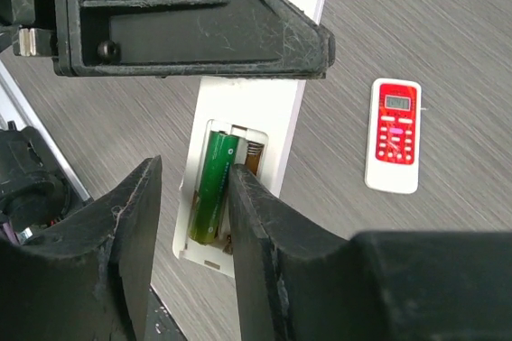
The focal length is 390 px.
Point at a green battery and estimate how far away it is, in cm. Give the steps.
Location: (223, 142)
Endpoints: (199, 242), (225, 133)
Size in the image = √((225 − 199)² + (242 − 133)²) = 112 px
True size ≈ 4.4 cm
Distance from the camera = focal length × true size / size in the image = 390 × 4.4 / 112 = 15.3 cm
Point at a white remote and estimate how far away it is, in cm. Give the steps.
Location: (396, 95)
Endpoints: (390, 192), (397, 79)
Size in the image = √((397 − 390)² + (192 − 79)²) = 113 px
True size ≈ 13.4 cm
Distance from the camera = focal length × true size / size in the image = 390 × 13.4 / 113 = 46.2 cm
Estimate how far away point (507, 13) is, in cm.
48.4
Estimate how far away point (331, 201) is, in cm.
44.4
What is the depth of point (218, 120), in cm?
14.4
